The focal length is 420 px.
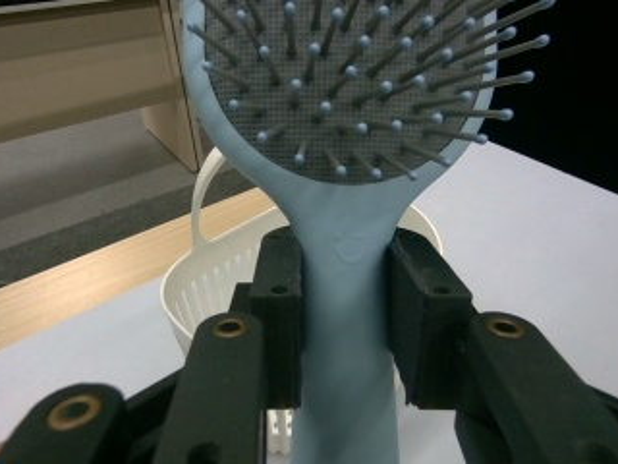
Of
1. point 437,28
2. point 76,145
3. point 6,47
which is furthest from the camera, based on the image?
point 76,145

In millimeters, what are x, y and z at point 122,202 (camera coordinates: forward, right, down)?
(1635, -730, -117)

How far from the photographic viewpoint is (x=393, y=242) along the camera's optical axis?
0.314 ft

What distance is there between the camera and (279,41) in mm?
82

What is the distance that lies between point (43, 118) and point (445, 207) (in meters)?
1.396

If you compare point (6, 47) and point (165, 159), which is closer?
point (6, 47)

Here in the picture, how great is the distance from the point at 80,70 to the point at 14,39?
0.609 ft

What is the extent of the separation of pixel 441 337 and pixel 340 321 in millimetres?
23

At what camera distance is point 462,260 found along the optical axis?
386 mm

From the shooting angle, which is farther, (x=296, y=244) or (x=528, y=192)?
(x=528, y=192)

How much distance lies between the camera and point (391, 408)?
0.325ft

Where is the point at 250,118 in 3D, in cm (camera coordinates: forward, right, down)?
(8.6, -1.2, -2.3)

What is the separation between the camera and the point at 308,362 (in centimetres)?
9.5

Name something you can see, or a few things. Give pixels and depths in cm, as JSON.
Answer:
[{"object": "basket", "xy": [205, 290], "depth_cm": 25.1}]

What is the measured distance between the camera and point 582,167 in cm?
80.9

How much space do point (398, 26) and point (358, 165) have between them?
2.8 centimetres

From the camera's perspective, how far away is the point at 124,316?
1.082ft

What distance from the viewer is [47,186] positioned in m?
1.716
